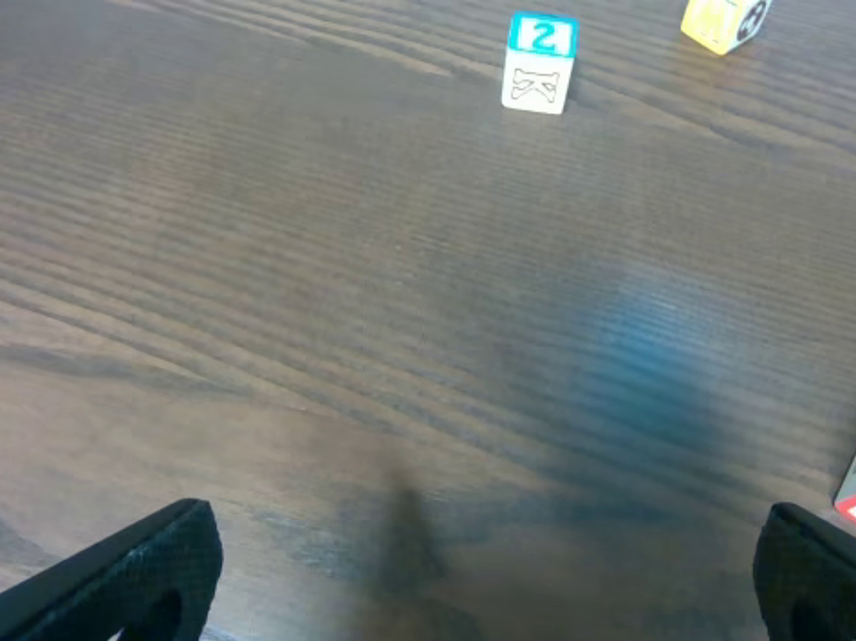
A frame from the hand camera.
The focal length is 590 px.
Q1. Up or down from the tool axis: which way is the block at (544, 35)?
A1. up

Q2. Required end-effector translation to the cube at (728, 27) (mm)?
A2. 125 millimeters right, 78 millimeters up, 263 millimeters forward

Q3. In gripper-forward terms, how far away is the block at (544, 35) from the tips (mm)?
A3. 215 millimeters

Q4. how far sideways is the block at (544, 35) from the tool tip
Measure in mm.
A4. 27 millimeters right

